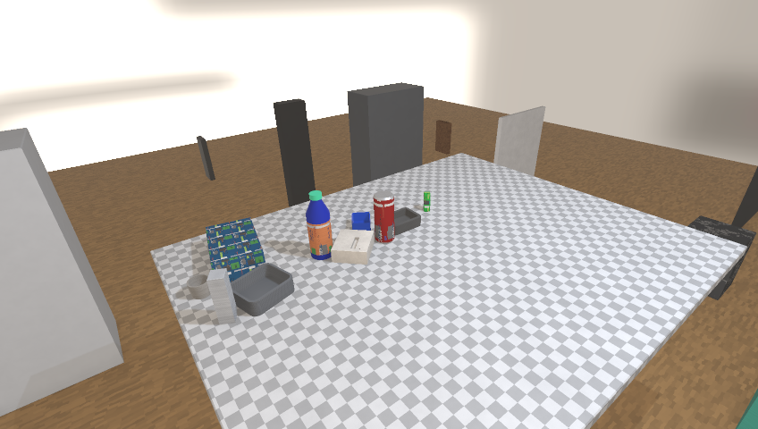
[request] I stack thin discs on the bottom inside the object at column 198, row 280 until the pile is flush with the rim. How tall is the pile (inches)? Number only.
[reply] 1.2
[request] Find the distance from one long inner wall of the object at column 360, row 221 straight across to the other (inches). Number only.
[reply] 1.9
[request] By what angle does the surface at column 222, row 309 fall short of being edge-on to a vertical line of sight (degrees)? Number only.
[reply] 0
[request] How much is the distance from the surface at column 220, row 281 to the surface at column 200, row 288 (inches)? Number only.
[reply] 5.5
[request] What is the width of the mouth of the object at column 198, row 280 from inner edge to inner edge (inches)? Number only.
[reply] 1.6
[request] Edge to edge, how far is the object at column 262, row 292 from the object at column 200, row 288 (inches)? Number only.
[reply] 2.1
